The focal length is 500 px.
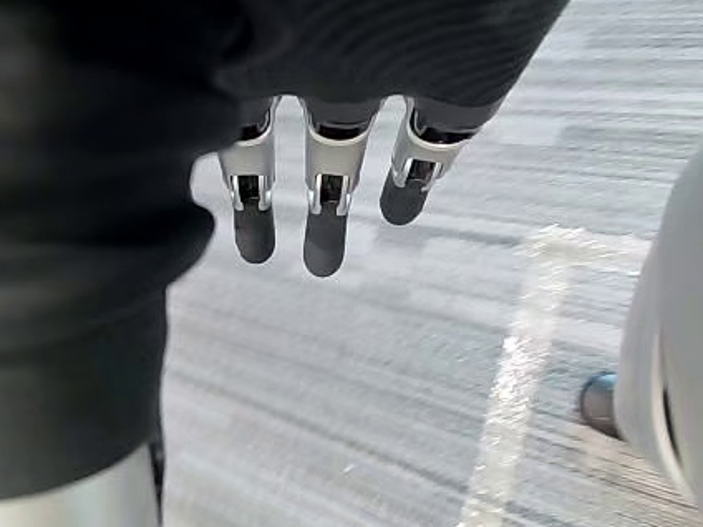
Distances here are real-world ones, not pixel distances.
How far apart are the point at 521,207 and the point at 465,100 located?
1.606 ft

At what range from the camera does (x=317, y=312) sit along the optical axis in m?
0.626

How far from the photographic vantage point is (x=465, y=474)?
0.524m

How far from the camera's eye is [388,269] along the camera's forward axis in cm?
59.9

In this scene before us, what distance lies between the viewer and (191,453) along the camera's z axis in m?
0.662

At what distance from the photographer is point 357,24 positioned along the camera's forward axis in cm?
6.2

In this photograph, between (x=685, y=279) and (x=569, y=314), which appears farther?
(x=569, y=314)

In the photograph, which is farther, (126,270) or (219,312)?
(219,312)

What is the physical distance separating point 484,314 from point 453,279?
5.0cm

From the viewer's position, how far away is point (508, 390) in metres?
0.526

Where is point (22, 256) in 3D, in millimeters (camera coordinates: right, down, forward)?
(-31, -1, 43)

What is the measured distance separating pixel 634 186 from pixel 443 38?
52.5cm

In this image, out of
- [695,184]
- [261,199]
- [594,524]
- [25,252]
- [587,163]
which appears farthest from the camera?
[587,163]

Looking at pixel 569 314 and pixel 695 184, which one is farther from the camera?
pixel 569 314

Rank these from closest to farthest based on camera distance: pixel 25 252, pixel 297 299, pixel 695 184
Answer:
pixel 25 252 → pixel 695 184 → pixel 297 299

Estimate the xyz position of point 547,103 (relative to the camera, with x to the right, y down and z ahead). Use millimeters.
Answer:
(208, -172, 571)

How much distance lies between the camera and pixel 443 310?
0.566 metres

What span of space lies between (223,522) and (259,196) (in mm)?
609

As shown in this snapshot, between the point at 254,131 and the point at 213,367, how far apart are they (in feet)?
2.009

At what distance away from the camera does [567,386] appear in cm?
50.7

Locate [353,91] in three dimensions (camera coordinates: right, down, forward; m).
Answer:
(0.000, -0.028, 0.082)

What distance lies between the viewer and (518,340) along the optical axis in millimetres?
532

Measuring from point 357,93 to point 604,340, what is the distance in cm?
49.3
